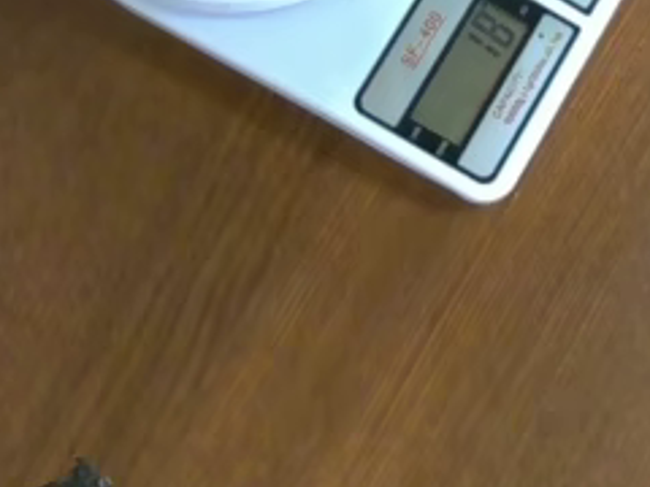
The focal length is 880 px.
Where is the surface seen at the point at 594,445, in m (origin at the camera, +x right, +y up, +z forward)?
(0.094, -0.071, 0.297)

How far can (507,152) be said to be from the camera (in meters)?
0.30

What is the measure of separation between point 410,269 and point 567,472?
91 mm

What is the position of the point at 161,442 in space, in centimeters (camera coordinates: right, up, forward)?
(-5.4, -6.8, 32.5)

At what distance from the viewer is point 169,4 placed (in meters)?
0.32

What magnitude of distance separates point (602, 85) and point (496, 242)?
0.236 ft

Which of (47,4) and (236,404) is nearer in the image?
(236,404)

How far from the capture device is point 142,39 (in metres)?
0.35

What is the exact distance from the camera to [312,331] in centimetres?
32.2

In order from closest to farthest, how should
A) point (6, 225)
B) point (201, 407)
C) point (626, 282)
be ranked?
1. point (626, 282)
2. point (201, 407)
3. point (6, 225)

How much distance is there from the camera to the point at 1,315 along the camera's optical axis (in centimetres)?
34.3

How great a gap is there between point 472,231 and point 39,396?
0.16 metres

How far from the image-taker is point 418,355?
1.028 ft

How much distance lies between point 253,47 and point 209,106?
34mm

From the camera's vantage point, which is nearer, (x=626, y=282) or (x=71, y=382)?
(x=626, y=282)

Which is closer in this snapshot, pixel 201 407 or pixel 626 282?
pixel 626 282

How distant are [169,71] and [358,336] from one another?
12.2cm

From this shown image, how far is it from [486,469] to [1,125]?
21.6cm

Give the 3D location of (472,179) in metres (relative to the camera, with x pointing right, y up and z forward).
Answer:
(0.052, 0.022, 0.303)

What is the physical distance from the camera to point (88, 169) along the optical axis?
346 millimetres

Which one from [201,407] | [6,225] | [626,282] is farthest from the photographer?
[6,225]

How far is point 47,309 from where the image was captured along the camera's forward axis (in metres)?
0.34

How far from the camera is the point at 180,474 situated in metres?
0.32
